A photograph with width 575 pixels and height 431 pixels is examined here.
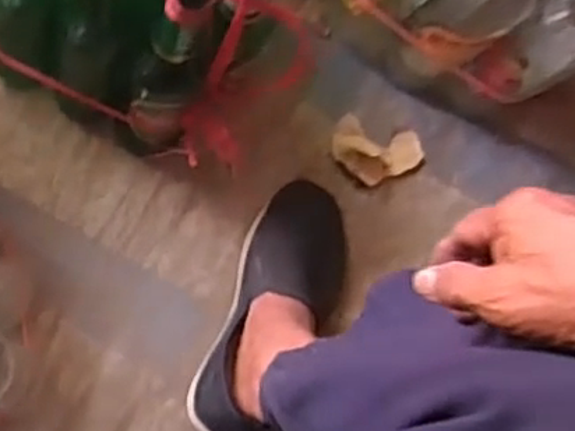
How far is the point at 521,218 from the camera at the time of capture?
453mm

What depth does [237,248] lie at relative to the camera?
2.777 ft

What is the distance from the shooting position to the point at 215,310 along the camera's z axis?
831 millimetres

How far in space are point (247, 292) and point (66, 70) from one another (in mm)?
261

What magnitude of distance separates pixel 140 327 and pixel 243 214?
14.9cm

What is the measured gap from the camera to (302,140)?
90.7cm

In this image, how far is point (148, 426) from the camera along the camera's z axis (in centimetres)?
78.9

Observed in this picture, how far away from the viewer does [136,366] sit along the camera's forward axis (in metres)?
0.799

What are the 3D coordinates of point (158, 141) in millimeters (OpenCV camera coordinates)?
(-118, -67, 777)

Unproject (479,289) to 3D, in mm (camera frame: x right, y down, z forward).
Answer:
(86, 35, 453)

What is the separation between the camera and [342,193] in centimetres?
88.9

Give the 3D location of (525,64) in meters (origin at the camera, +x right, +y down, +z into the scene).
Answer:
(0.211, -0.143, 0.894)

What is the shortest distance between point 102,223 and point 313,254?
0.657 ft

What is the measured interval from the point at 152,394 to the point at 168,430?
3.5cm

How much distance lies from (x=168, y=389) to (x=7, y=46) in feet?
1.159

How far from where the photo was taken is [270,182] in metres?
0.865

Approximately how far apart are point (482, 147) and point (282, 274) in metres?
0.275

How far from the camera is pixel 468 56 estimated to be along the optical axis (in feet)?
2.865
